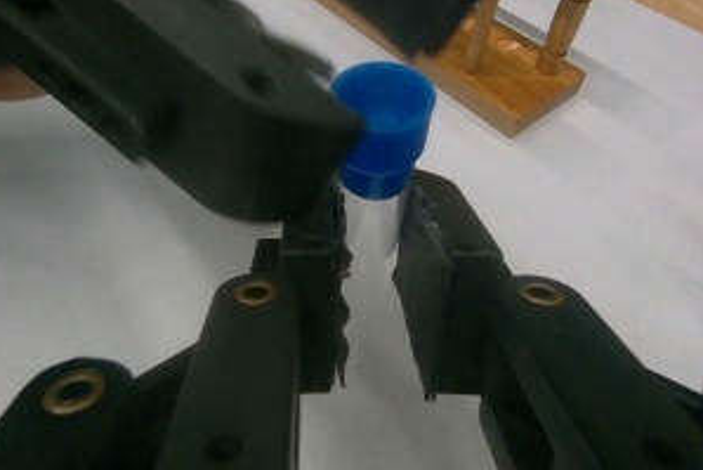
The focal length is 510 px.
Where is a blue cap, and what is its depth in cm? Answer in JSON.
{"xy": [385, 90], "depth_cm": 7.1}
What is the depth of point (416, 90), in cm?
7.0
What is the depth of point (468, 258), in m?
0.07
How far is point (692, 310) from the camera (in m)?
0.22
